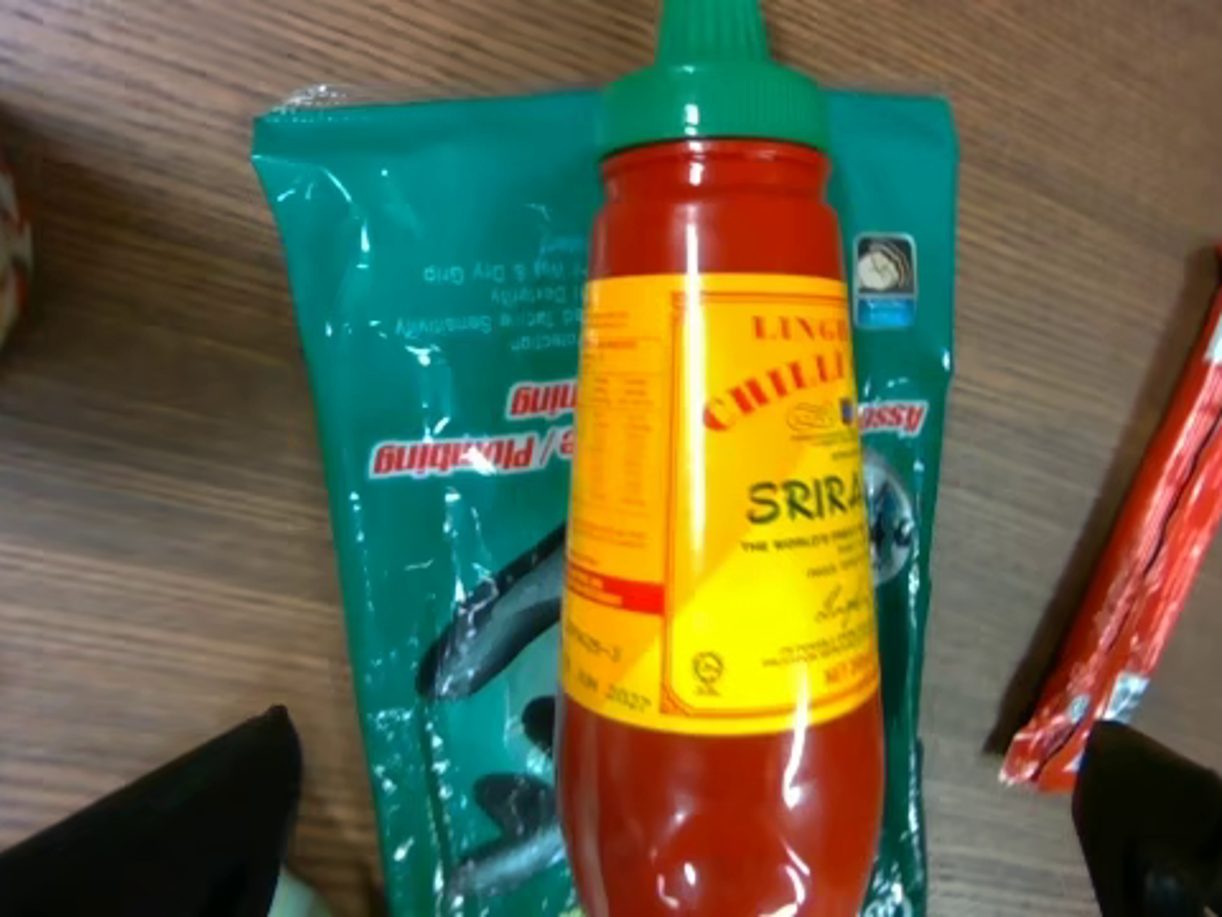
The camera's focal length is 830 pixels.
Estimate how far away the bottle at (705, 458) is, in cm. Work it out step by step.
Physical size ≈ 4.8 cm
Edges: (574, 458), (859, 458)
Size in pixels = 859 − 574 = 285 px
Distance from the camera = focal length × physical size ÷ size in pixels = 830 × 4.8 ÷ 285 = 14.0 cm
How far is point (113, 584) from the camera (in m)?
0.166
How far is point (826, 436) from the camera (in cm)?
13.2
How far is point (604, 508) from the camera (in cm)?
13.4
